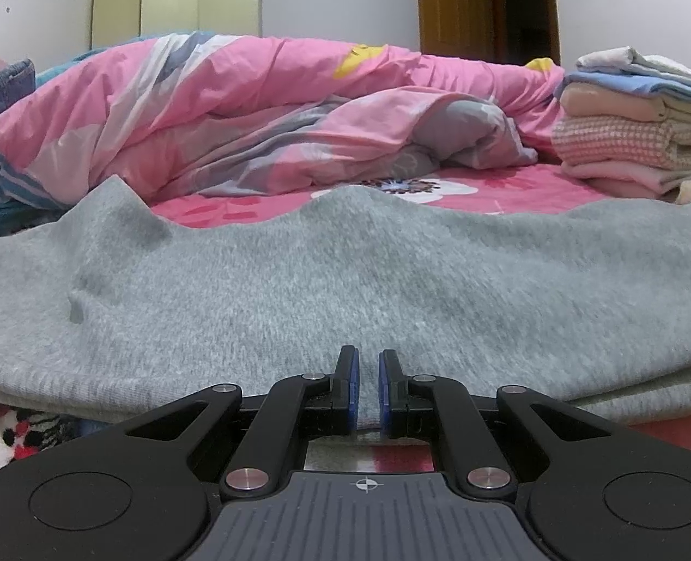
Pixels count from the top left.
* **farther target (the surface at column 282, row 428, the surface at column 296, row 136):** the surface at column 296, row 136
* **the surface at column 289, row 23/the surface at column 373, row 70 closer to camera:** the surface at column 373, row 70
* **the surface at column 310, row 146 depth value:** 0.60 m
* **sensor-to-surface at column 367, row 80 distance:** 0.65 m
